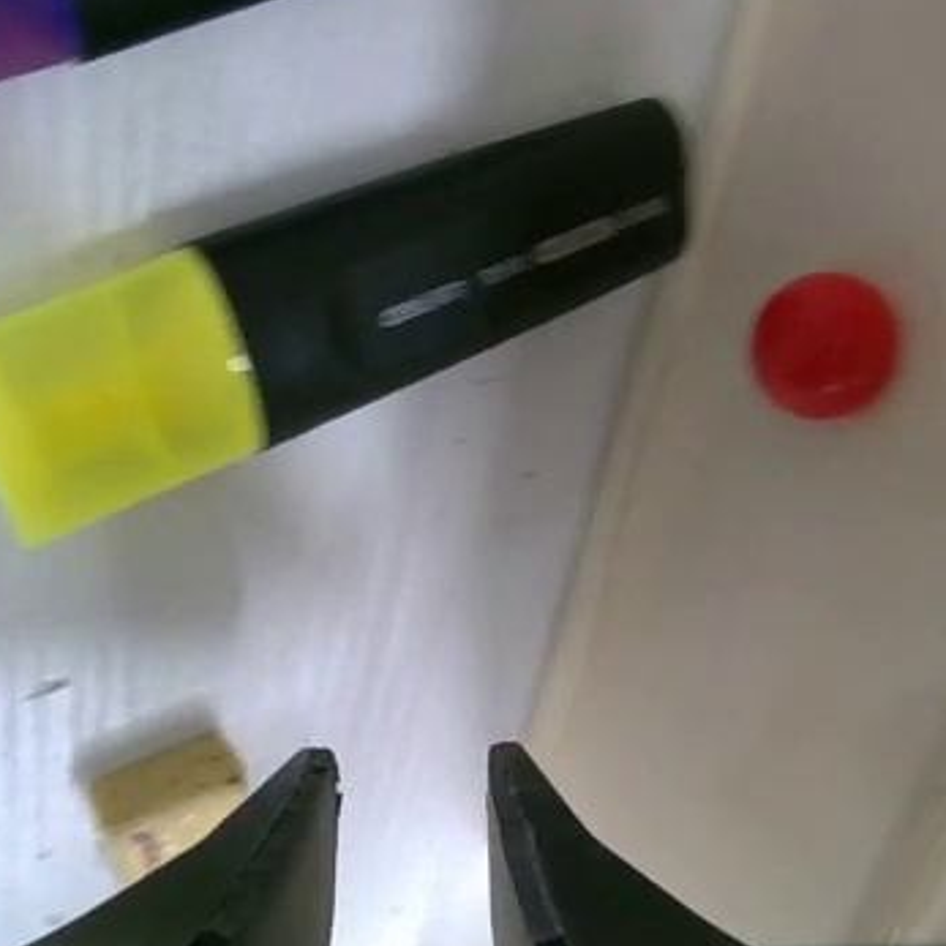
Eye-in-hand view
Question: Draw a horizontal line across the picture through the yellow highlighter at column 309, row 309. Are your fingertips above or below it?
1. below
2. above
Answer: 1.

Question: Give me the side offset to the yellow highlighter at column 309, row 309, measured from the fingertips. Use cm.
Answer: left 1.2 cm

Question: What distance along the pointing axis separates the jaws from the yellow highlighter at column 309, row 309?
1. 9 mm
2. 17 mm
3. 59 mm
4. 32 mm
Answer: 4.

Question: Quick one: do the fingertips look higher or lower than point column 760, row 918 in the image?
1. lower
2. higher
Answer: 2.

